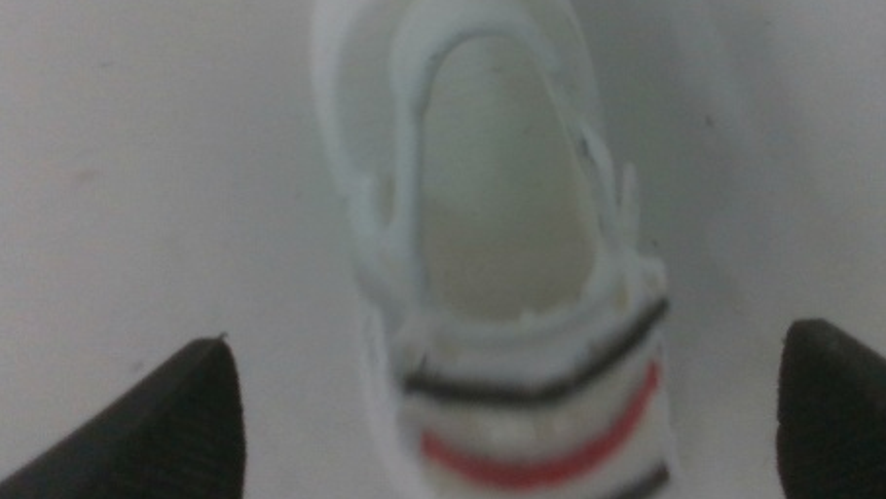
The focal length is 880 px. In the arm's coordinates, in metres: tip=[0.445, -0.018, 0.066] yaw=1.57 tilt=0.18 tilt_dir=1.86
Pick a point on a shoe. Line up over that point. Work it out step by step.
Shoe: pixel (493, 207)
Going straight down, the gripper lands at: (467, 246)
Offset right in the image ≈ 0.006 m
Offset up in the image ≈ 0.007 m
Image right, in the arm's axes = (cos(yaw), sin(yaw)) = (cos(1.57), sin(1.57)) = (0.001, 1.000)
Image up, in the arm's axes = (-sin(yaw), cos(yaw)) = (-1.000, 0.001)
Move = offset right × image right + offset up × image up = 0.006 × (0.001, 1.000) + 0.007 × (-1.000, 0.001) = (-0.007, 0.006) m
Target = tip + move = (0.445, -0.018) + (-0.007, 0.006) = (0.438, -0.012) m
Length of the move = √((-0.007)² + 0.006²) = 0.009 m
Lined up before the move (within 0.02 m)? 0.009 < 0.02, so yes
